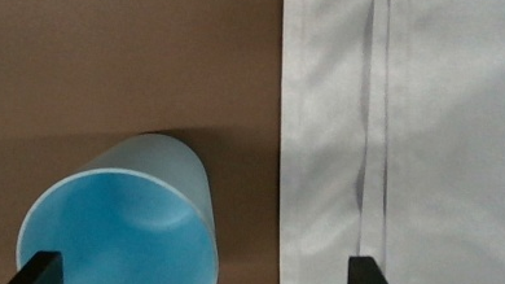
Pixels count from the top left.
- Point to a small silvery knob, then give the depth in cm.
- There isn't a small silvery knob in this view.
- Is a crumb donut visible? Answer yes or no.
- no
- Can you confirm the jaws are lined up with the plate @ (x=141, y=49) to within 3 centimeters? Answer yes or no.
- I can't answer that: there isn't a plate in the photo.
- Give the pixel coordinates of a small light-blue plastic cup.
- (x=121, y=258)
